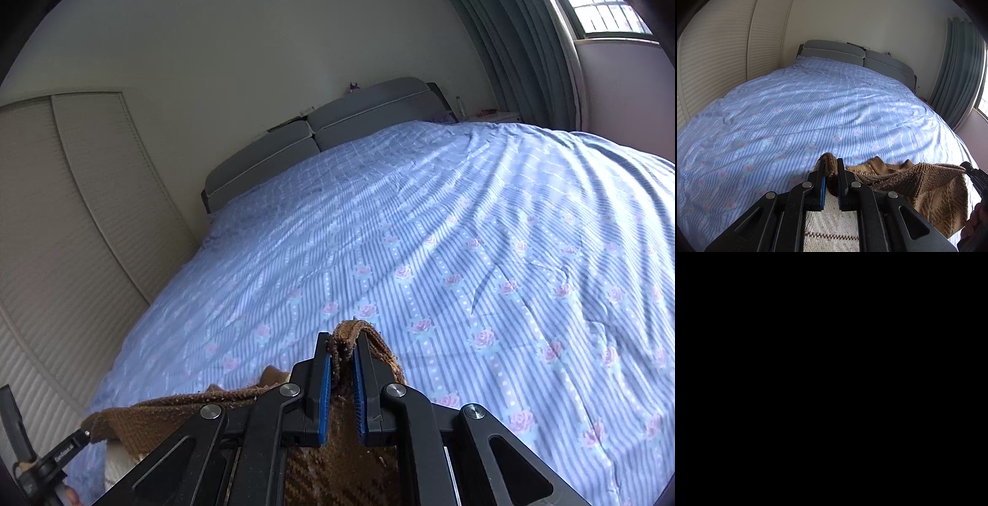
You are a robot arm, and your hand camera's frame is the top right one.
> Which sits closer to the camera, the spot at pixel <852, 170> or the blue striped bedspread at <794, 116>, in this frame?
The spot at pixel <852, 170>
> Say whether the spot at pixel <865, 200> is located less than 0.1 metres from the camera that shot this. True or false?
True
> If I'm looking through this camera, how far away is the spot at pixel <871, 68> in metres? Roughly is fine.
1.41 metres
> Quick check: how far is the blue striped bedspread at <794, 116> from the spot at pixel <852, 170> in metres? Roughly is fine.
0.23 metres
